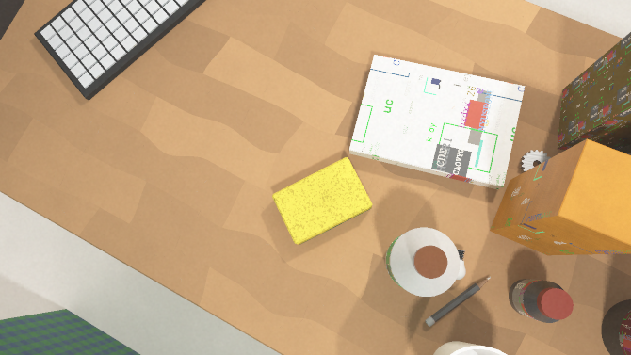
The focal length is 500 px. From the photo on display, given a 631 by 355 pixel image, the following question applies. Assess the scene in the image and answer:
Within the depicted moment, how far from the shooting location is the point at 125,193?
649mm

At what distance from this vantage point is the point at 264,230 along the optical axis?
625 mm

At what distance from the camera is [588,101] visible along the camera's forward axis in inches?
21.15

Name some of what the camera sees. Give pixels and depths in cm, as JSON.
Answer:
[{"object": "keyboard", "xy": [139, 3], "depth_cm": 67.7}, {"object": "box", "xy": [586, 203], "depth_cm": 39.3}, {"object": "bottle", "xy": [541, 300], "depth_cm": 50.0}]

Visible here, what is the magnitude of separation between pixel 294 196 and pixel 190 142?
164 millimetres

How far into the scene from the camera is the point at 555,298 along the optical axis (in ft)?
1.636

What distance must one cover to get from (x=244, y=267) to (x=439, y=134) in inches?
11.40

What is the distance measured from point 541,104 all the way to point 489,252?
0.195 m

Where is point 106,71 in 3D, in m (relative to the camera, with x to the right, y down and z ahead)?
(-0.284, -0.144, 0.665)

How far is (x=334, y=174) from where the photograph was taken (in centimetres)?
60.0

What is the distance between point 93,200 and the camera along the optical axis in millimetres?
652

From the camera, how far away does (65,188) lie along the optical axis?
2.158 ft

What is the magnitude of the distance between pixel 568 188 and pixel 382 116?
258 mm

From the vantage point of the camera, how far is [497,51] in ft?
2.085

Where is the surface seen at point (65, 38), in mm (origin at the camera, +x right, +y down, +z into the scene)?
(-347, -193, 676)
